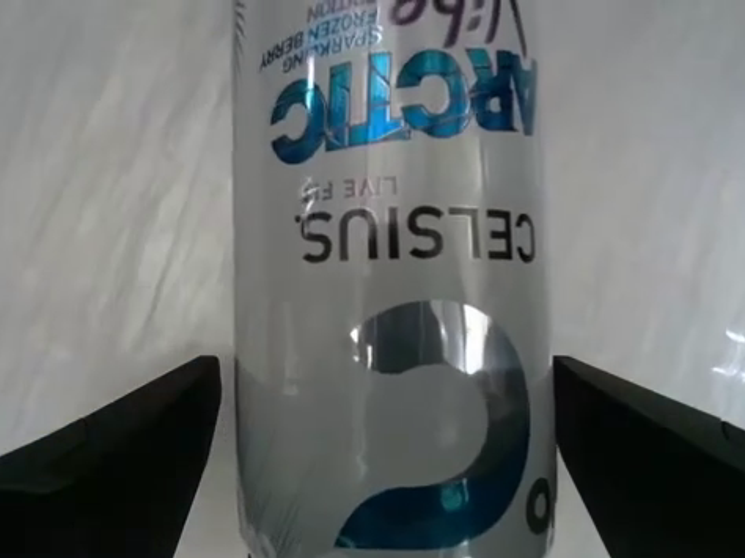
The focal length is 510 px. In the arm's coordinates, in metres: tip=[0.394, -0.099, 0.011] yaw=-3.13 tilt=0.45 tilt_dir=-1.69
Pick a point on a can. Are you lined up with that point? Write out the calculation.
Can: at (392, 299)
Spot straight below the gripper: (378, 376)
Error right in the picture ≈ -0.003 m
Error up in the picture ≈ 0.014 m
Picture right, in the arm's axes = (cos(yaw), sin(yaw)) = (cos(-3.13), sin(-3.13)) = (-1.000, -0.012)
Picture up, in the arm's axes = (-sin(yaw), cos(yaw)) = (0.012, -1.000)
Move = error right × picture right + error up × picture up = -0.003 × (-1.000, -0.012) + 0.014 × (0.012, -1.000) = (0.003, -0.014) m
New position = tip + move = (0.394, -0.099) + (0.003, -0.014) = (0.397, -0.113) m
Distance to move = √(0.003² + (-0.014)²) = 0.014 m
Lined up (within 0.02 m)? 0.014 < 0.02, so yes
